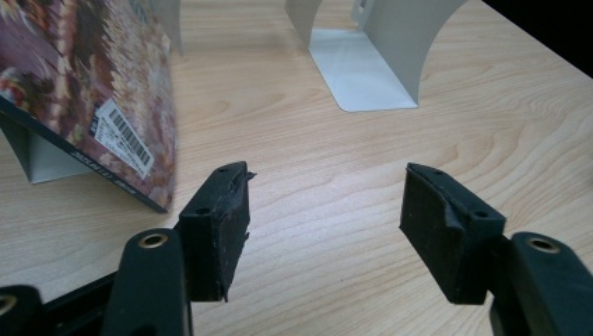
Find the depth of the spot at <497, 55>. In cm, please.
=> 40.8
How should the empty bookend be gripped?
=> By its thin upright side
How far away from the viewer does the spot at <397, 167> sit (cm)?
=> 24.4
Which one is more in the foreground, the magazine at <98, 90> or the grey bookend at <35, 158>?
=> magazine
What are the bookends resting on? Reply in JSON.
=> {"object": "bookends", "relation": "on", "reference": "wooden table"}
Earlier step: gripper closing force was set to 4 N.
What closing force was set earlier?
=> 4 N
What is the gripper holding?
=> Nothing
